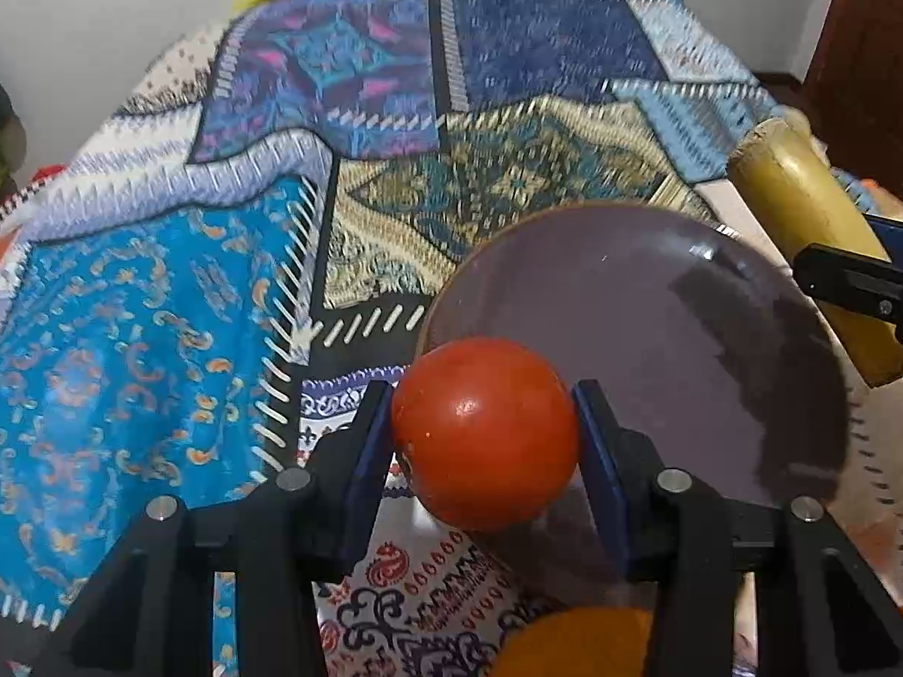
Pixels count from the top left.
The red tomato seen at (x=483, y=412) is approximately 4.1 centimeters in width.
